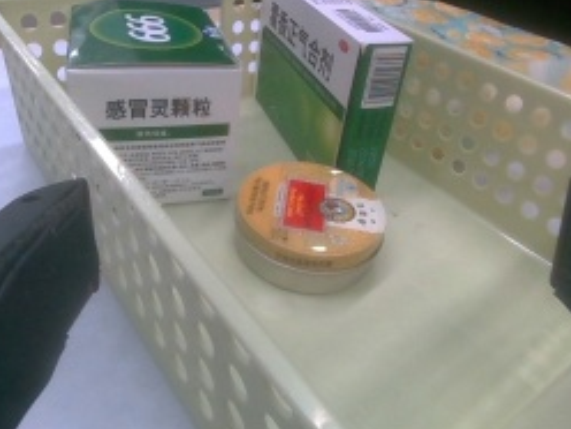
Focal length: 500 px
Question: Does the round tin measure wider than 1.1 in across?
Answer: yes

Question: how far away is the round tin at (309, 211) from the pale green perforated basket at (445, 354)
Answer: 3.2 in

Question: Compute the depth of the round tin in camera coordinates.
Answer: 8.9 in

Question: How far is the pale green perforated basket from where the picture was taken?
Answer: 7.9 in

